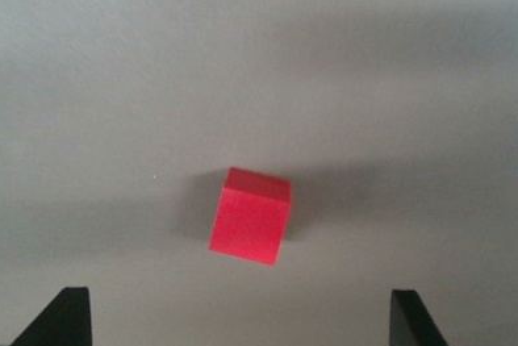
(1) distance gripper fingertips→the red cube (mm)?
Solution: 92 mm
